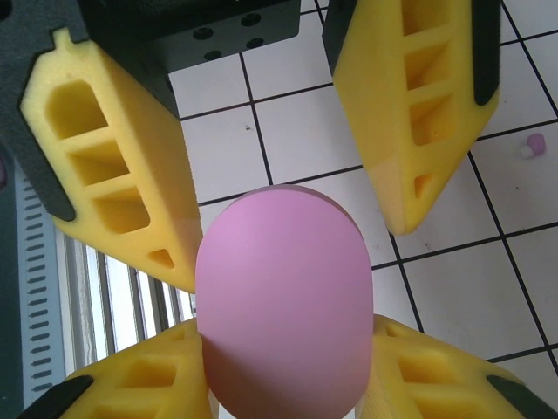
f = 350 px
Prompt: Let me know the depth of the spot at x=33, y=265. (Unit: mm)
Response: About 339 millimetres from the camera.

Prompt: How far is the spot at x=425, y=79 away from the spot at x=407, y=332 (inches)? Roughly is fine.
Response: It's about 2 inches.

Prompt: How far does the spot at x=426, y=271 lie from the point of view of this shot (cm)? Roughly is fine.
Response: It's about 32 centimetres away.

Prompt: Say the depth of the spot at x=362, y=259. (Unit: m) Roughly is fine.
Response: Its depth is about 0.07 metres.

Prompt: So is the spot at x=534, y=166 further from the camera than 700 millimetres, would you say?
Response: No

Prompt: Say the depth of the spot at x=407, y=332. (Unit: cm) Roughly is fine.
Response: It's about 8 centimetres away.

